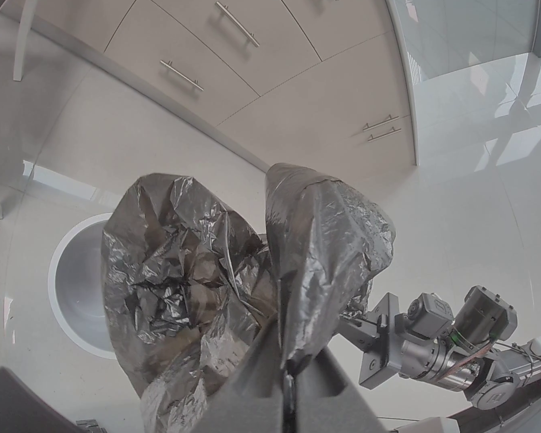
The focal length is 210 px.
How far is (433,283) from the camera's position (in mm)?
783

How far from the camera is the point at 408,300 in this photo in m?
0.835

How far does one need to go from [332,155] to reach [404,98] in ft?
1.333

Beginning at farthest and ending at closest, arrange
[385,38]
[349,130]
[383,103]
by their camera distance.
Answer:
[349,130] > [383,103] > [385,38]

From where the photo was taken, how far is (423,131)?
959 millimetres

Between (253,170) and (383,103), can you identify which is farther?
(253,170)

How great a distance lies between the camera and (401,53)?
1.392 ft

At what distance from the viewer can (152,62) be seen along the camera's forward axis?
0.462 m

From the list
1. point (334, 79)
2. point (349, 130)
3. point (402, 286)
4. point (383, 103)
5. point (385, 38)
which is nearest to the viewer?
point (385, 38)

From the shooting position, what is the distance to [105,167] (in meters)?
0.492

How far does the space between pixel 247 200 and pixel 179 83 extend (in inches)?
22.66

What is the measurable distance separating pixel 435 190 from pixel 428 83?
0.767m

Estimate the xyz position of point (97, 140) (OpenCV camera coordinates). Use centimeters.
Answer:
(-50.2, -21.2, 47.8)

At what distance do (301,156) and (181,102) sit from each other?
0.555m

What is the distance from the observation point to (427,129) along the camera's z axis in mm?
949

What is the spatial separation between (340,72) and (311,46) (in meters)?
0.125

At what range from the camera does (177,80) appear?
532 mm

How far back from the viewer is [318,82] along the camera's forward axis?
556 mm

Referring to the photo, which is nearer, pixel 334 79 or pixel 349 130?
pixel 334 79

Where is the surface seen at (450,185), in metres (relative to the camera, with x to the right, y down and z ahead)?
(0.909, -0.152, 0.825)

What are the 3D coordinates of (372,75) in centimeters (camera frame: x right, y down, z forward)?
(30.9, -43.2, 51.5)

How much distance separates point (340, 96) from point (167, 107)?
0.629m

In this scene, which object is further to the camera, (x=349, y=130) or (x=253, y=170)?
(x=253, y=170)
